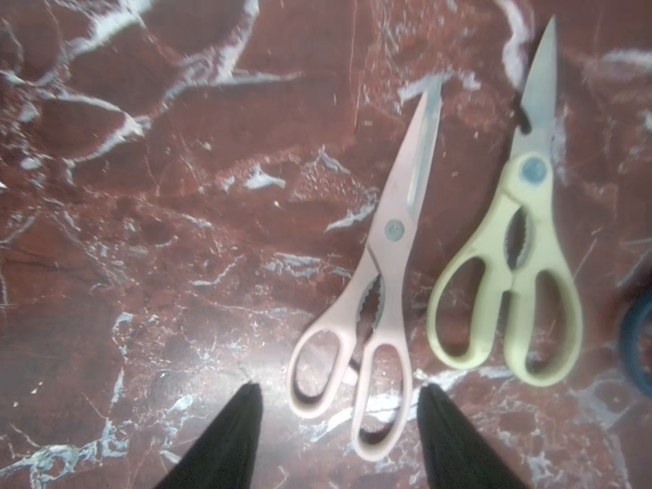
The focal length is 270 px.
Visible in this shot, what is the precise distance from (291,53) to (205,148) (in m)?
0.078

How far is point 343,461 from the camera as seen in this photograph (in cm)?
17.2

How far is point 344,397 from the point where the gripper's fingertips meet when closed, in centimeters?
8.6

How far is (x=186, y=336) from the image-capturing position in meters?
0.181

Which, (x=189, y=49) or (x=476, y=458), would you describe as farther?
(x=189, y=49)

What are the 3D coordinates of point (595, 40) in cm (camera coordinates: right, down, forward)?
(16.2, -11.4, 15.6)

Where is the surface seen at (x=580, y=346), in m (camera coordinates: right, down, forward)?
(0.152, 0.057, 0.158)

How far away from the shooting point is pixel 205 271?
7.07 inches

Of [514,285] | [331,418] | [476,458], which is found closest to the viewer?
[476,458]

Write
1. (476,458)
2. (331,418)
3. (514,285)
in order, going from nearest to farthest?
(476,458), (514,285), (331,418)

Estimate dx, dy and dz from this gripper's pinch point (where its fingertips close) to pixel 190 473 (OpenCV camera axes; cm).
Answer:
(-3.4, -0.3, -3.4)

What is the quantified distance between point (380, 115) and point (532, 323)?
14.4 cm

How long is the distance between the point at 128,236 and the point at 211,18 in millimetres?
142

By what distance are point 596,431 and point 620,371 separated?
0.036 metres

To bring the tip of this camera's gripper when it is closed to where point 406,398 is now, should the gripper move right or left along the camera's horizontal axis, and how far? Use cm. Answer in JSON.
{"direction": "right", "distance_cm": 4.3}

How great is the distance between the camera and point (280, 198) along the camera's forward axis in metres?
0.175

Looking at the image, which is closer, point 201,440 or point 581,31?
point 201,440

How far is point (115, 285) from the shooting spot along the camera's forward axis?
7.31 inches

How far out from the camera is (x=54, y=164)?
19.0cm

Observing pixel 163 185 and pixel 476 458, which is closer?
pixel 476 458

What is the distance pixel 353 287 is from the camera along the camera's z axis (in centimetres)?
16.4

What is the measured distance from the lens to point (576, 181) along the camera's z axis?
15.8cm

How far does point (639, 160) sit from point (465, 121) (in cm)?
10.4

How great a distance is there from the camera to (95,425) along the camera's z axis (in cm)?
18.7

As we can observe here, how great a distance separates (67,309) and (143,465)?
107 mm

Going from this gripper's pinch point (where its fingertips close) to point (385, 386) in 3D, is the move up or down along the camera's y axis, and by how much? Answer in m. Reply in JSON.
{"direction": "down", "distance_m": 0.033}

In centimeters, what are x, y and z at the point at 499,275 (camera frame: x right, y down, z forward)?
(9.9, 1.6, 15.2)
